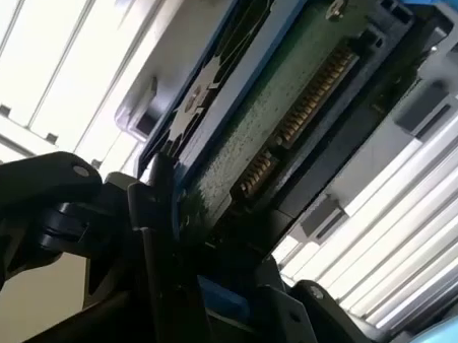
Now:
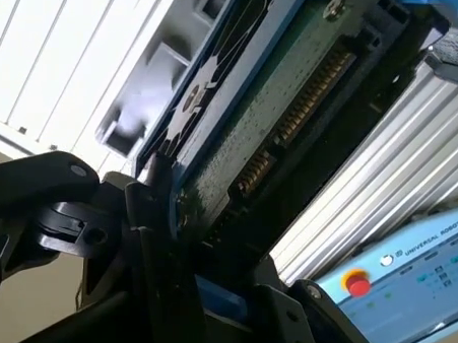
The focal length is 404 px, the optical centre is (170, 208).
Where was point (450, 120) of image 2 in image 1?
out of view
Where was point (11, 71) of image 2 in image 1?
out of view
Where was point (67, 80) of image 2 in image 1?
[70, 30]
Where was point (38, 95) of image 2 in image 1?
[23, 55]
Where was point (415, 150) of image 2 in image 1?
out of view
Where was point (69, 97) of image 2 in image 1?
[73, 58]
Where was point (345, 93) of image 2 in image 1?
moved
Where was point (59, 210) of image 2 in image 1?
moved
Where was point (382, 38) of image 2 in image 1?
moved
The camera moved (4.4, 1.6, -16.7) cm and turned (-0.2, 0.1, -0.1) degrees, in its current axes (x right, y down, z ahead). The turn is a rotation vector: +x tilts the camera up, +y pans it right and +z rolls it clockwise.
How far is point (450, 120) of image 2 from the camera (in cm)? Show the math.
In image 1: out of view, so can't triangulate
Estimated depth ≈ 46.3 cm
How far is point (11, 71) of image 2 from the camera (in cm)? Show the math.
In image 1: out of view, so can't triangulate
Estimated depth ≈ 44.7 cm
